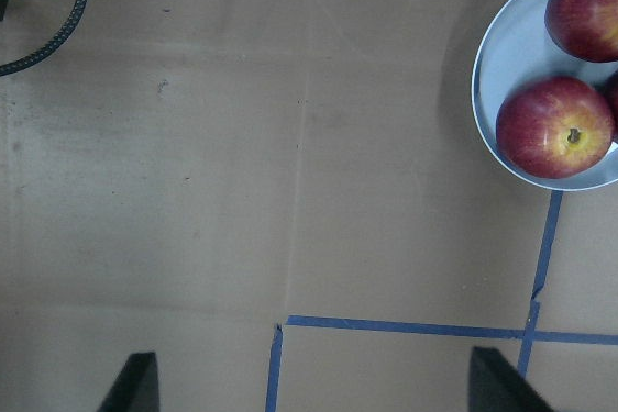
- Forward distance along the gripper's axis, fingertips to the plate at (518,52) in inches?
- 10.8 inches more.
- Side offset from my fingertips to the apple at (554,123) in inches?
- Best guess: 7.5 inches right.
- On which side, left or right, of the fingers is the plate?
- I'm going with right.
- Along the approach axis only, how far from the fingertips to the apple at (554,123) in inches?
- Close to 8.5 inches.
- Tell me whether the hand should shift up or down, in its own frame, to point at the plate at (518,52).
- Shift up.
